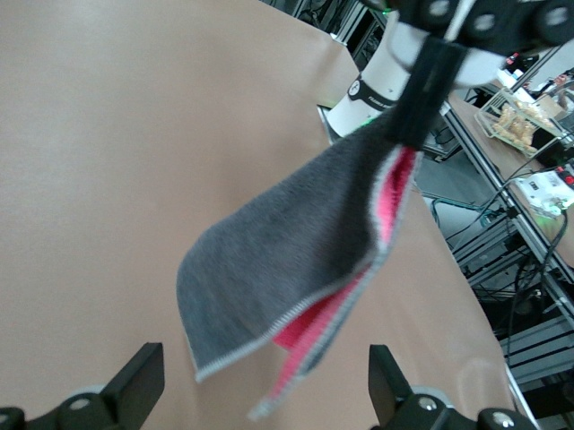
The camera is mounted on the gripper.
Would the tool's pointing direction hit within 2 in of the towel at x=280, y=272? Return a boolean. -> True
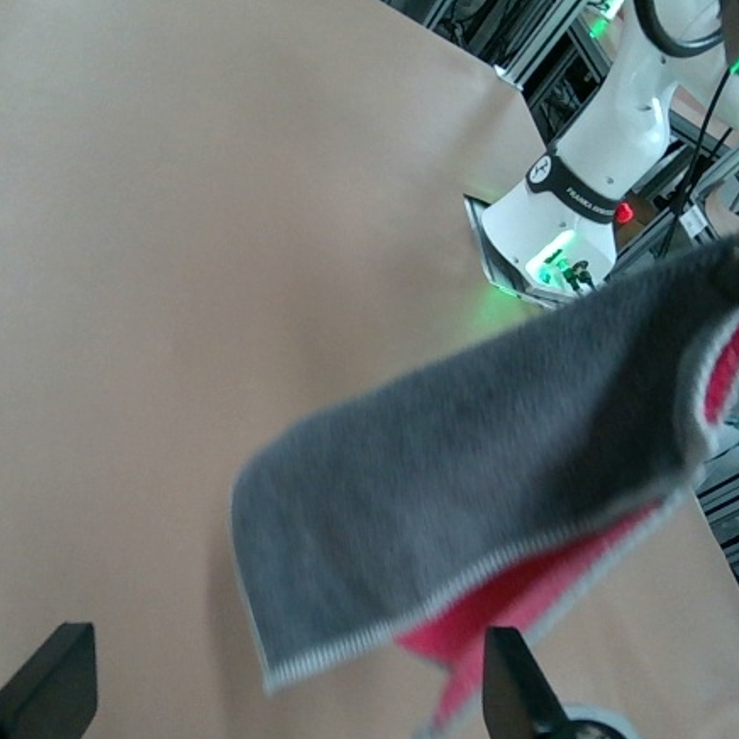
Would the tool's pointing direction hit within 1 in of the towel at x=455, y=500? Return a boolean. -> False
